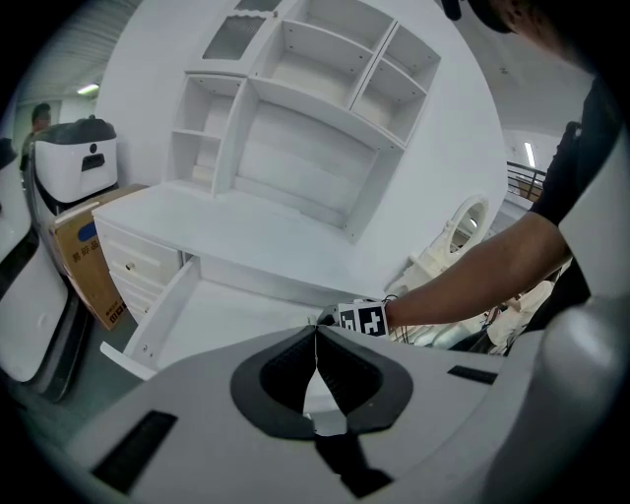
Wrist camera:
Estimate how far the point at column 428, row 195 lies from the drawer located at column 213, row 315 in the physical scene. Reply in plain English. Straight-line distance, the drawer located at column 213, row 315 to the point at column 428, row 195: 131.6 cm.
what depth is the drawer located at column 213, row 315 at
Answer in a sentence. The drawer located at column 213, row 315 is at a depth of 30.8 cm.
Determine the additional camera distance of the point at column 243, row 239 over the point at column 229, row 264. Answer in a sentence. Relative to the camera, the point at column 243, row 239 is deeper than the point at column 229, row 264 by 8.3 cm.
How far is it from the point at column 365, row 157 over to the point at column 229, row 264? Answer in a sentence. The direct distance between the point at column 365, row 157 and the point at column 229, row 264 works out to 83.6 cm.
